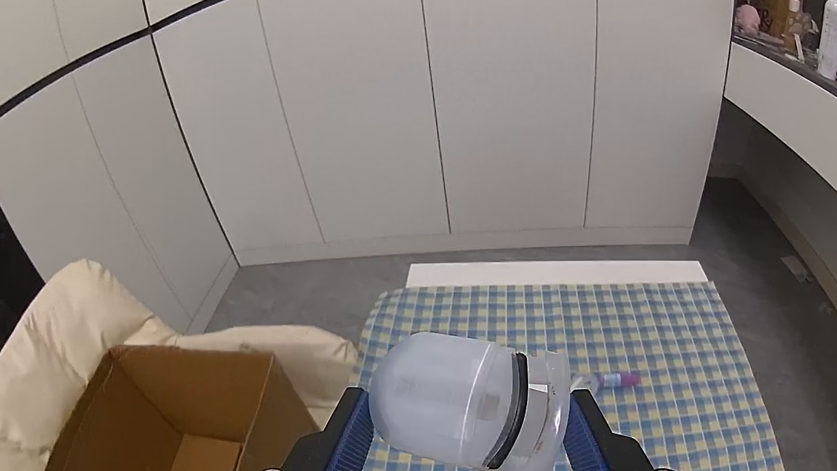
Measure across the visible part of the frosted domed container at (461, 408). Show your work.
Actual span ~ 3.6 cm
Opposite edges: (458, 464), (478, 340)
Span in the image = sqrt((478 - 458)**2 + (464 - 340)**2) = 126 px
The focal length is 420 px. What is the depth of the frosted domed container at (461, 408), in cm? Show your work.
Depth = focal length * actual span / span in the image = 420 * 3.6 / 126 = 12.0 cm
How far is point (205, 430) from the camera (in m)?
0.54
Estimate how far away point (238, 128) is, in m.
1.17
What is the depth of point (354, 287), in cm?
143.2
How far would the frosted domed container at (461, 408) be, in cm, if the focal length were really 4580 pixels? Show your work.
Depth = focal length * actual span / span in the image = 4580 * 3.6 / 126 = 130.9 cm
